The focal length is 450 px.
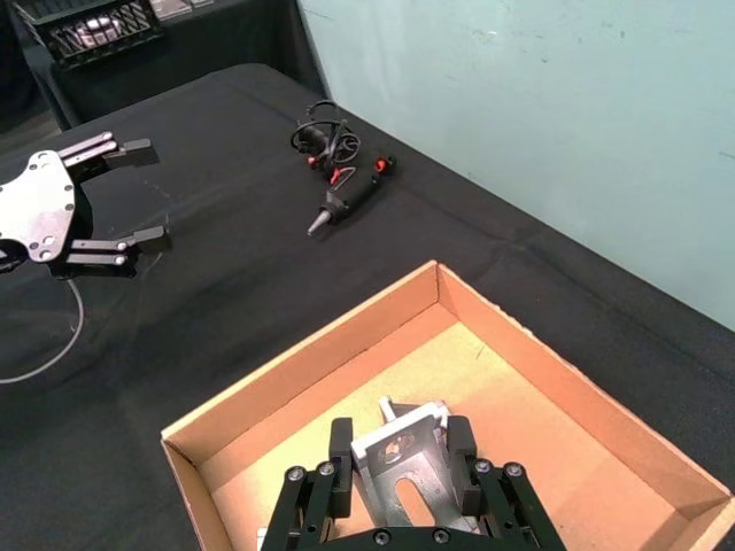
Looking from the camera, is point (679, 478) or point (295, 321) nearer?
point (679, 478)

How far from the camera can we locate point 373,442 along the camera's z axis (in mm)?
148

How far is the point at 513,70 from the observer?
0.644 meters

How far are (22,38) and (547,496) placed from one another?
1330 millimetres

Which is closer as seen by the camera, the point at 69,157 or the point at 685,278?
the point at 69,157

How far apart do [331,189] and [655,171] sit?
1.347 feet

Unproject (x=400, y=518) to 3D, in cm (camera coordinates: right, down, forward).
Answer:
(1.2, 8.3, 15.4)

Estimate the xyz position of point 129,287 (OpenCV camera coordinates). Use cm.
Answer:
(-20.6, 0.9, 39.0)

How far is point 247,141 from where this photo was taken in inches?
21.03

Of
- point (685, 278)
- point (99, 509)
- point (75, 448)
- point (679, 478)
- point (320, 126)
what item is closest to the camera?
point (679, 478)

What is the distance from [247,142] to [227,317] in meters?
0.263

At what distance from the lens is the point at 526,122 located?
673 mm

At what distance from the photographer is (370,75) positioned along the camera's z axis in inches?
37.84

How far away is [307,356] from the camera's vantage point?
0.922 ft

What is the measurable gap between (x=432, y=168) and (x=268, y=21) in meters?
0.818

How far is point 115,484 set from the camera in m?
0.272

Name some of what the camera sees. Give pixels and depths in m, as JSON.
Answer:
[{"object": "angle iron", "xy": [399, 458], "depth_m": 0.160}]

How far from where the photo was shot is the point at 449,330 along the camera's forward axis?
0.315m
